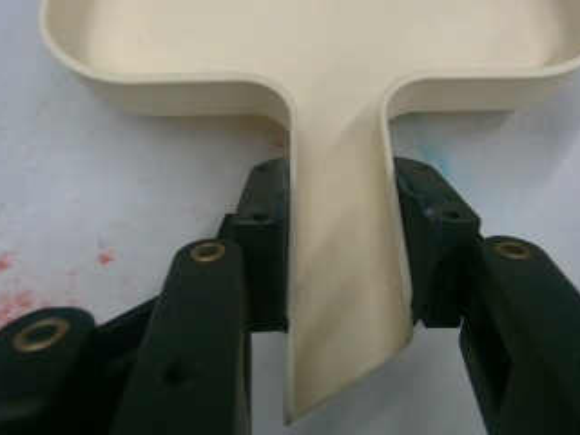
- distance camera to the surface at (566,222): 13.0 cm
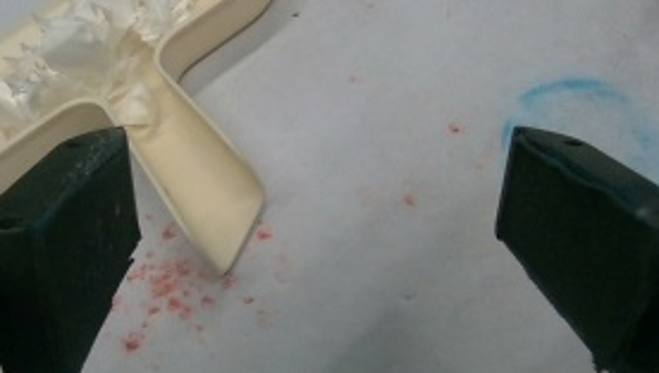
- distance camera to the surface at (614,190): 8.2 cm
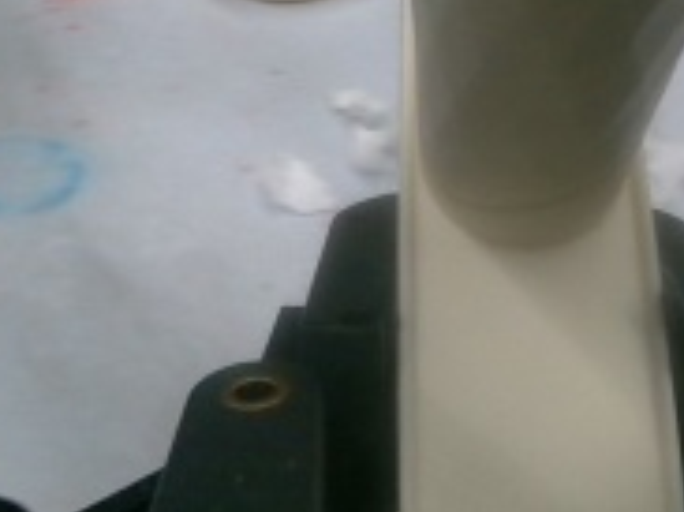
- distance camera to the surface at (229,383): 7.6 cm
